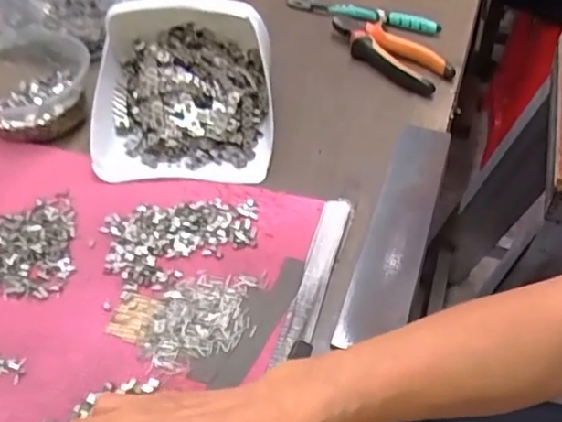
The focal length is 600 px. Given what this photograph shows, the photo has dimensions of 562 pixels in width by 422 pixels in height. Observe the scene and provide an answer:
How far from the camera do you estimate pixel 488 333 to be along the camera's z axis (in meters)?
0.341

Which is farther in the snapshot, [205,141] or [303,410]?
[205,141]

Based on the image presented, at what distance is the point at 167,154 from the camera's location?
549 millimetres

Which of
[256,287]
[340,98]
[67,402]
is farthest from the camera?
[340,98]

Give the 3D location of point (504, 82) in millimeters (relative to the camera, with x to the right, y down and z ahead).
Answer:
(660, -379, 1692)

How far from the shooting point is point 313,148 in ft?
1.860

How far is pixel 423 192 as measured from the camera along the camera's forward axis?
51.4 cm

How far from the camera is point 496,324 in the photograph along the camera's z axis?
0.343m

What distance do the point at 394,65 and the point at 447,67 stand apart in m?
0.057

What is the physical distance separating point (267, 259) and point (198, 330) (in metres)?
0.075

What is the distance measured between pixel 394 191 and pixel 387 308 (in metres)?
0.122

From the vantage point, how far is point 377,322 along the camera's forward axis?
1.405ft

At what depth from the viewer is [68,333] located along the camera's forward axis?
442 millimetres

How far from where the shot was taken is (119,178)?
21.19 inches

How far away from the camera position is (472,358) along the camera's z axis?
33.7cm

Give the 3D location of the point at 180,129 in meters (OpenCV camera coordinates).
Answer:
(-0.085, -0.071, 0.553)

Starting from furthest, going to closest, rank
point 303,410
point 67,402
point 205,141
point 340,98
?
point 340,98
point 205,141
point 67,402
point 303,410

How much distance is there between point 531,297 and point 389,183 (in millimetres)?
194

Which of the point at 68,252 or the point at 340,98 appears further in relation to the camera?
the point at 340,98

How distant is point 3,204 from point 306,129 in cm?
25.8

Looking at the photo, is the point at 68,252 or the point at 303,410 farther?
the point at 68,252

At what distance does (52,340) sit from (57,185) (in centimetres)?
14.7

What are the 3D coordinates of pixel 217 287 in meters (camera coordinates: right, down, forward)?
(-0.045, 0.057, 0.454)
